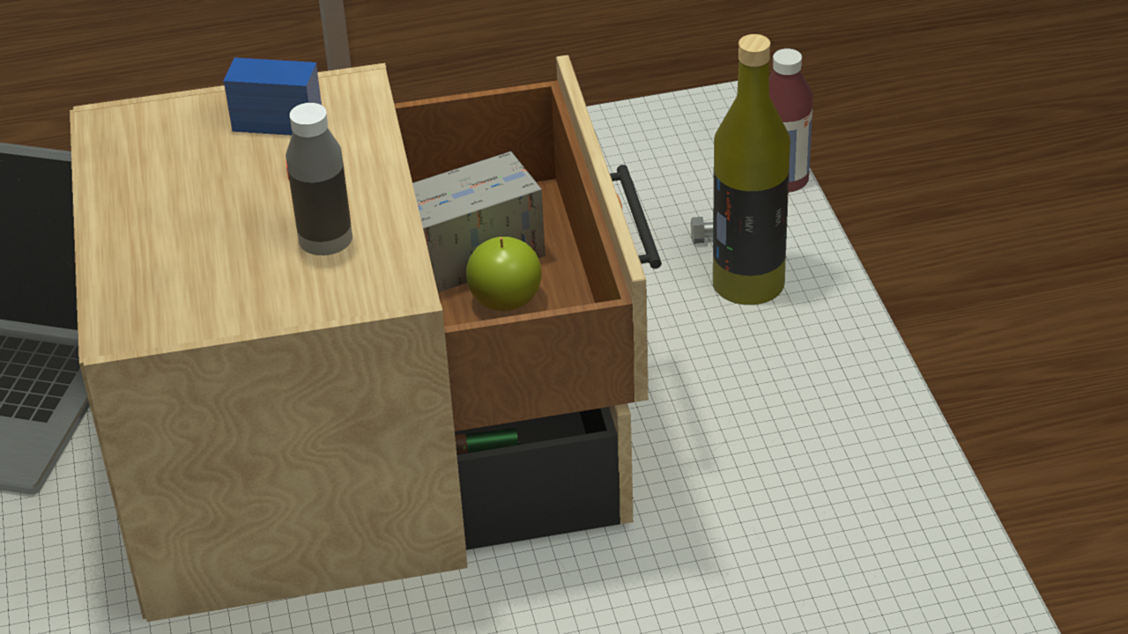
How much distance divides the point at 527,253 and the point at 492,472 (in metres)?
0.205

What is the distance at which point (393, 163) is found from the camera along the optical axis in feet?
6.414

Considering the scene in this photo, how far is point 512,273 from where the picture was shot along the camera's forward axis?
198.3 cm

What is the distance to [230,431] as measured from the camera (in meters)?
1.842

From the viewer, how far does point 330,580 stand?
78.04 inches

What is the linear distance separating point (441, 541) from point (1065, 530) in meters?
1.489

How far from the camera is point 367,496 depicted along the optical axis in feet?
6.305

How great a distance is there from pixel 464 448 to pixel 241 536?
9.75 inches

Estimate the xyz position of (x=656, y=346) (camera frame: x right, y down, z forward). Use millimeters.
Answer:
(94, 30, 2226)

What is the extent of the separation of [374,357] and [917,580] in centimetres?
54.3

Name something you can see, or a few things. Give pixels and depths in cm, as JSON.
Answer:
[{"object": "bottle", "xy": [751, 187], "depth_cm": 216.7}, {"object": "block", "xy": [268, 93], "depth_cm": 196.5}]

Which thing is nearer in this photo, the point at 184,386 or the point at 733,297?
the point at 184,386

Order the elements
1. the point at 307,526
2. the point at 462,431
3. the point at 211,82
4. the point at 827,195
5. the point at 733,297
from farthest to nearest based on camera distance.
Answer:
the point at 211,82 → the point at 827,195 → the point at 733,297 → the point at 462,431 → the point at 307,526

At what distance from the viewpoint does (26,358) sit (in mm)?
2228

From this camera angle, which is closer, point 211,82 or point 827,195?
point 827,195

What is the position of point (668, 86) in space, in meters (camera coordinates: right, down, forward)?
(0.195, -0.431, 4.079)

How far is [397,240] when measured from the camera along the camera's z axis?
6.141 feet

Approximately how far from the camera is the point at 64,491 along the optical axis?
2.100m
